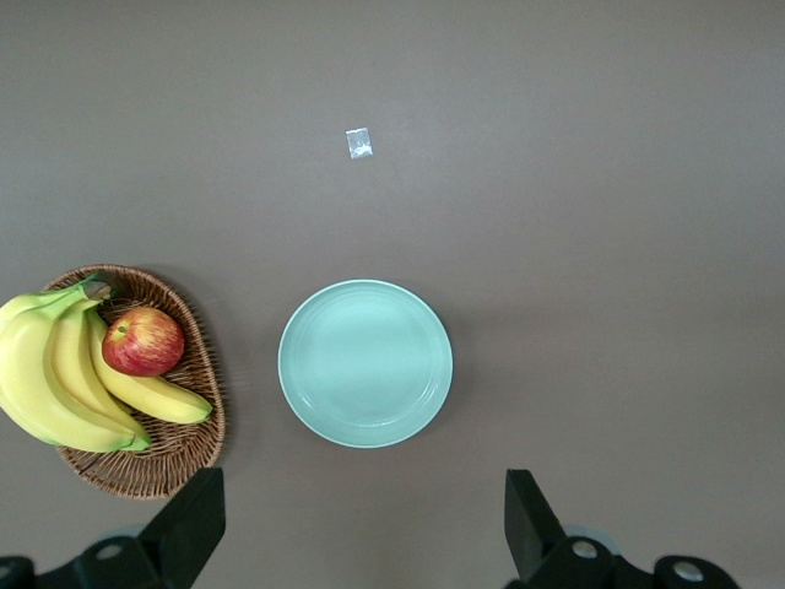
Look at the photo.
**Is the red-yellow apple at pixel <145, 340> to the gripper's left or to its right?**
Left.

**So if I just push forward from here, do I pass within 0.03 m of the mint-green plate at pixel <363, 352>? True or false?**
False.

**How far in the gripper's pointing direction does the red-yellow apple at pixel <145, 340> lie beyond the fingertips? Report lengths in metres.**
About 0.325 m.

